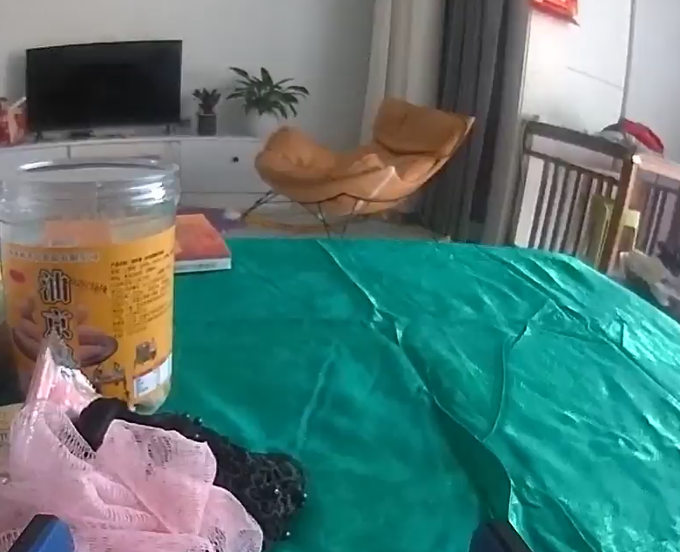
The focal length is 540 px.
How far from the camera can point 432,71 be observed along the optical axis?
303.3 centimetres

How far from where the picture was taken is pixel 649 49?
2.78 m

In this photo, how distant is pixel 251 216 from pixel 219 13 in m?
1.26

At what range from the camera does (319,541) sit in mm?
249

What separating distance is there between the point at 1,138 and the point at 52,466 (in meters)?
3.05

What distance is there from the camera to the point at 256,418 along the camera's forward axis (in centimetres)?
34.4

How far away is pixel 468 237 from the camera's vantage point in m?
3.02

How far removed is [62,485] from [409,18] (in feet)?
10.54

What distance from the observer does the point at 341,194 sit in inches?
88.92

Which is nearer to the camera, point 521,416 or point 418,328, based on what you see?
point 521,416

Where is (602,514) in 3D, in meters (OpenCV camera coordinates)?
(0.173, 0.140, 0.291)

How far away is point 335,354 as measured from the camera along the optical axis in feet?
1.45

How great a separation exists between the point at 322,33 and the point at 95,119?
55.63 inches

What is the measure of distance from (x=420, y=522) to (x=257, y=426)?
0.12 m

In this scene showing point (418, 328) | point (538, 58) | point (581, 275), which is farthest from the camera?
point (538, 58)

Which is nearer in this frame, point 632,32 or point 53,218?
point 53,218

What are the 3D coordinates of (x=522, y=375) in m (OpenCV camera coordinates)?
(0.163, 0.081, 0.452)

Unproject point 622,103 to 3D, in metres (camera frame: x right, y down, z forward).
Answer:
(1.735, -1.120, 2.885)

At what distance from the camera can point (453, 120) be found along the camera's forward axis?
2515mm

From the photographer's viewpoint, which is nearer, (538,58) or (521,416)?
(521,416)

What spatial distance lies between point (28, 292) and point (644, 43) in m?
3.59

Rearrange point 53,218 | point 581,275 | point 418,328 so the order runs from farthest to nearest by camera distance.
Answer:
point 581,275 → point 418,328 → point 53,218

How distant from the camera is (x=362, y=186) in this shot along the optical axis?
7.440ft
